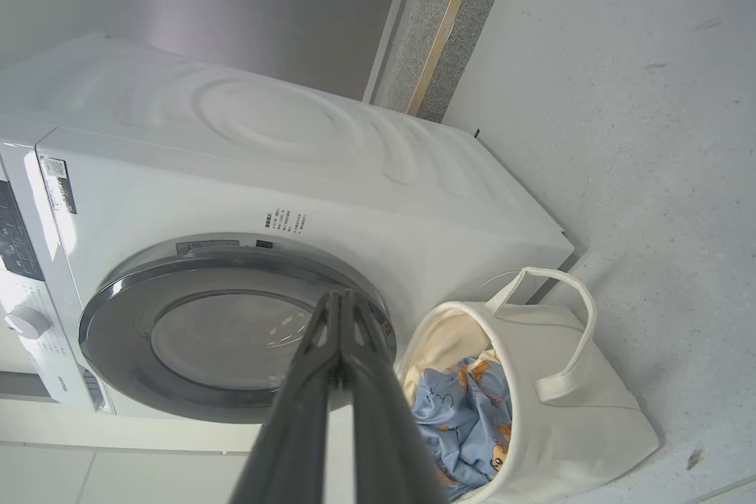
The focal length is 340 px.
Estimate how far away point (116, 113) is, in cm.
42.2
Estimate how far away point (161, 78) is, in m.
0.541
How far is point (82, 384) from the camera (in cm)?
63.1
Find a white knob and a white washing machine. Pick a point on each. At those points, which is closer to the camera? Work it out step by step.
White knob: at (27, 323), depth ≈ 48.9 cm
White washing machine: at (183, 191), depth ≈ 38.4 cm
Comparison: 38.4 < 48.9
Closer: white washing machine
